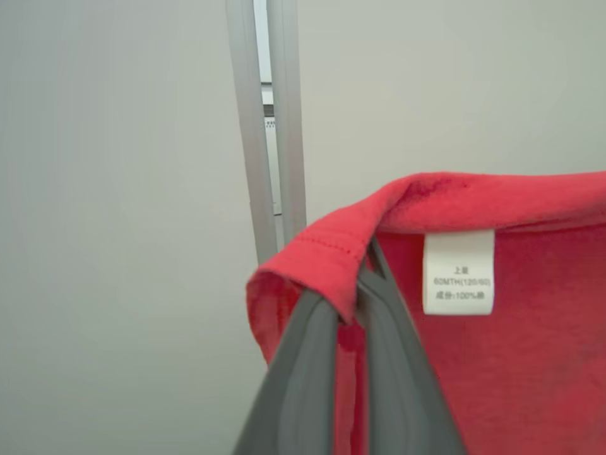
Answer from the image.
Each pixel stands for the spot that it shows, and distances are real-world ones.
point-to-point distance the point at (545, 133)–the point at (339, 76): 46.7cm
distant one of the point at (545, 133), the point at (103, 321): The point at (545, 133)
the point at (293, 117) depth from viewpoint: 43.0cm
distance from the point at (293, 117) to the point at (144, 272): 30.0cm
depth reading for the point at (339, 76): 42.1cm
